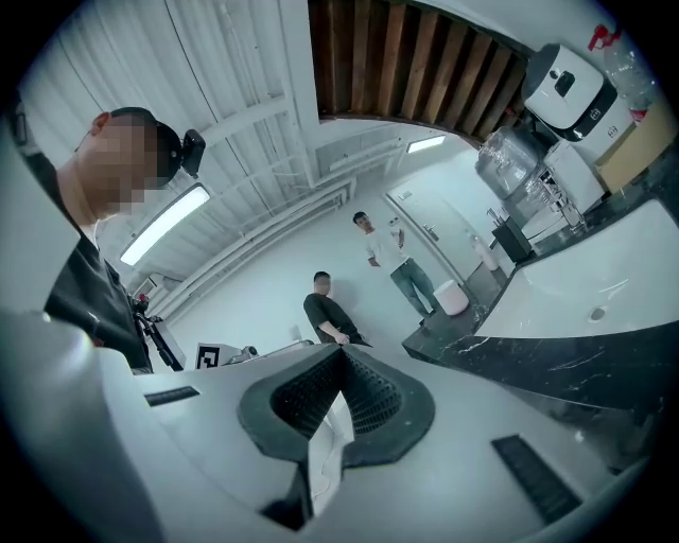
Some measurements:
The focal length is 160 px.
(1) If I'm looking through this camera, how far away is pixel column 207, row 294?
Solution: 2.117 metres from the camera.
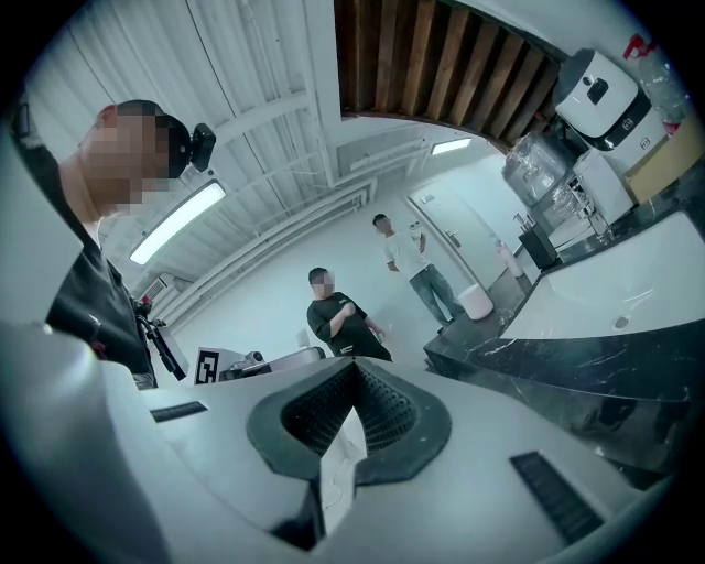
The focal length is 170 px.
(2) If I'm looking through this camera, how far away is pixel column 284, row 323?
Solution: 2.047 metres from the camera.
